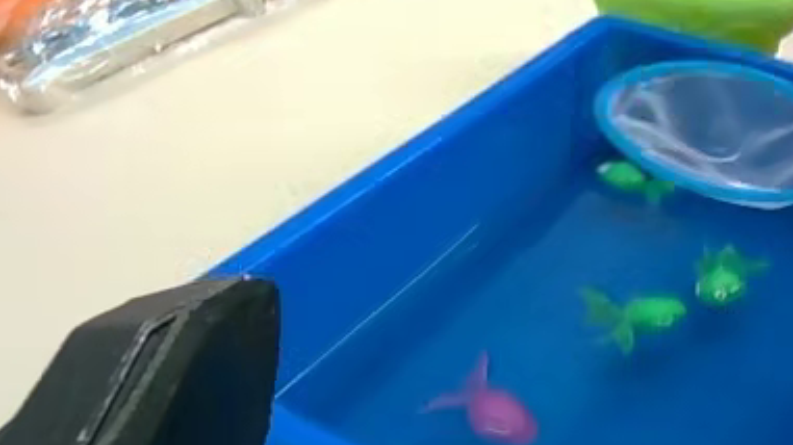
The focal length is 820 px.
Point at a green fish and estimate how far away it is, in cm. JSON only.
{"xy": [648, 315], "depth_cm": 31.4}
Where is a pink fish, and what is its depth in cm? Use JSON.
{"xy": [496, 414], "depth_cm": 27.6}
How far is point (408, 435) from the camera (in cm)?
27.1
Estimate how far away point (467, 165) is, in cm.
32.2
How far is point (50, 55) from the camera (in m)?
0.497
